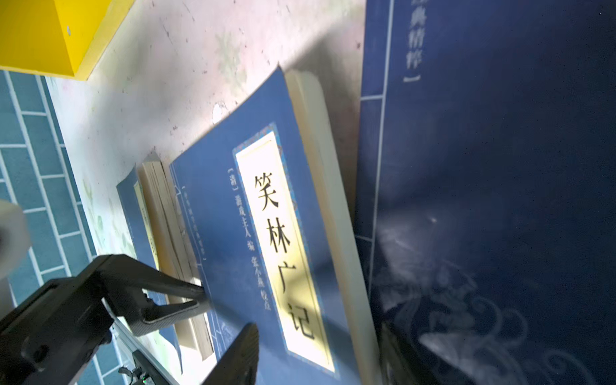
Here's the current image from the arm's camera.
If you measured from the camera, how much farther would the spot at x=147, y=105 be than the spot at x=531, y=339, in cm? Reply in plain English.
The spot at x=147, y=105 sits 15 centimetres further back.

Find the depth of the topmost book at x=266, y=244. (in cm) Reply in plain English.
Close to 10 centimetres.

Please identify which of the spot at x=43, y=127 and the spot at x=463, y=383 is nearest the camera. Reply in plain English.
The closer one is the spot at x=463, y=383.

Quick check: how far is the spot at x=463, y=383 from the topmost book at x=266, y=244, in cm? Reply in plain English.
Close to 9 centimetres.

How far away does the spot at x=155, y=19 sit from the point where this was shot, in cm? Reply in plain English.
That's 17 centimetres.

